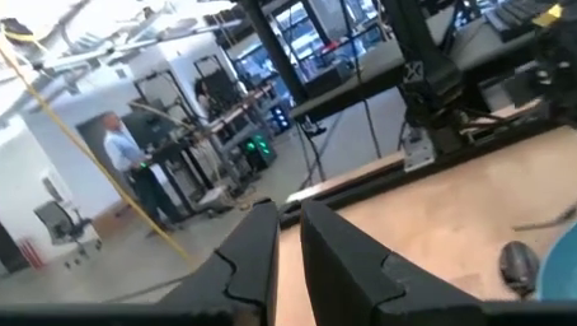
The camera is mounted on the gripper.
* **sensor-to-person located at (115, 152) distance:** 4.89 m
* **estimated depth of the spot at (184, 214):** 4.97 m
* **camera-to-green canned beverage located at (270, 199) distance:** Not in view
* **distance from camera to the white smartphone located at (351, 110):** Not in this picture
